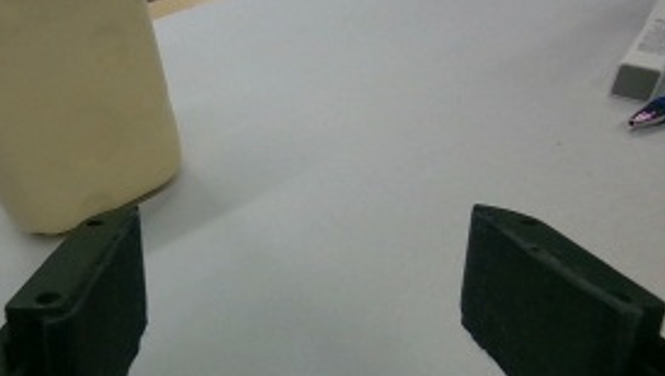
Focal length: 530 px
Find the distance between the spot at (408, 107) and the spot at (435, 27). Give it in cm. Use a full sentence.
The spot at (408, 107) and the spot at (435, 27) are 10 cm apart.
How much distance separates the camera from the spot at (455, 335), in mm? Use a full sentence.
The spot at (455, 335) sits 184 mm from the camera.
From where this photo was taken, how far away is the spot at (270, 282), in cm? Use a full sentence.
Measured from the camera, the spot at (270, 282) is 20 cm away.
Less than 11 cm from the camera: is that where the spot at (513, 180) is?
no
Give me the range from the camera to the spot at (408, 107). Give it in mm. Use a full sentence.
Relative to the camera, the spot at (408, 107) sits at a depth of 295 mm.
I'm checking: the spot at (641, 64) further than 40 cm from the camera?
no
